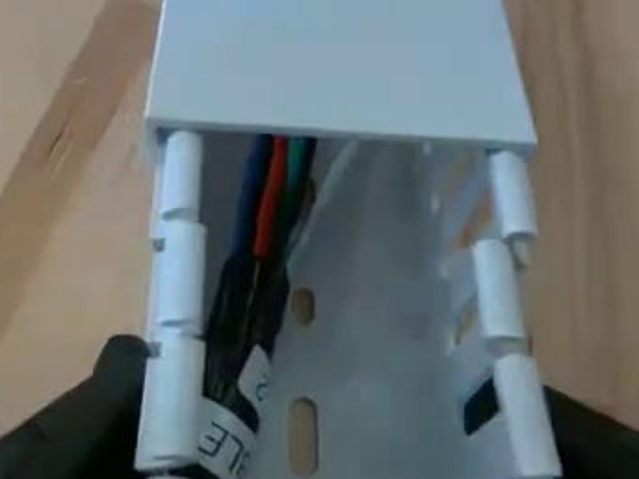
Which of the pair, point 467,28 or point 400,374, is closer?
point 467,28

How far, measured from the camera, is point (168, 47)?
0.096m

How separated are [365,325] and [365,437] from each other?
0.025 metres

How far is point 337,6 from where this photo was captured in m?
0.109

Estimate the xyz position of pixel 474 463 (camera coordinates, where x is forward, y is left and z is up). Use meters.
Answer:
(0.088, -0.022, -0.032)

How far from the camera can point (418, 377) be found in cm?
13.9

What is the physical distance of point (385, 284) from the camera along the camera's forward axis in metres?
0.148

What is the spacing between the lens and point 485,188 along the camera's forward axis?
9.3cm

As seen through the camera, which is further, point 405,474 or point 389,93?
point 405,474

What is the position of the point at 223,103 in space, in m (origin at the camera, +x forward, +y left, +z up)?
(0.091, 0.015, 0.021)

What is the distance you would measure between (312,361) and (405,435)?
0.026 m

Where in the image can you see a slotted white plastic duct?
(339, 149)

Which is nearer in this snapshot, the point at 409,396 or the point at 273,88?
the point at 273,88

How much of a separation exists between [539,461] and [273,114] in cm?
5.9

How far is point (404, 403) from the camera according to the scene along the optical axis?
0.136 m

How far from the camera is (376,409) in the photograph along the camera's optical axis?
0.135 metres

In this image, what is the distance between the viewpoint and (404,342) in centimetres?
14.2

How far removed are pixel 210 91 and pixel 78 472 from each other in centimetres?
5.7
